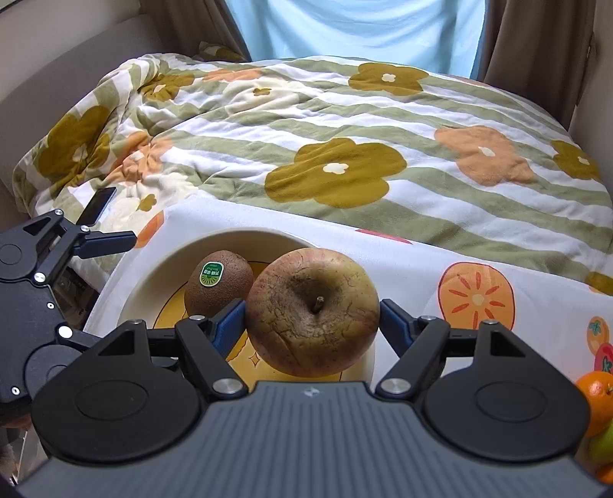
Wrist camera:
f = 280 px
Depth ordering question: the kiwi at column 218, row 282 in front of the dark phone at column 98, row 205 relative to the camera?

Yes.

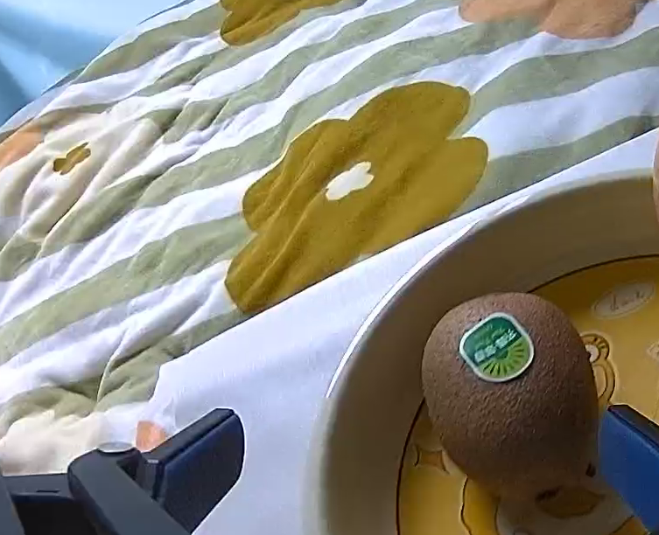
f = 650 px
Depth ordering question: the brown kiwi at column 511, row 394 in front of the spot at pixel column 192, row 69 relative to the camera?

Yes.

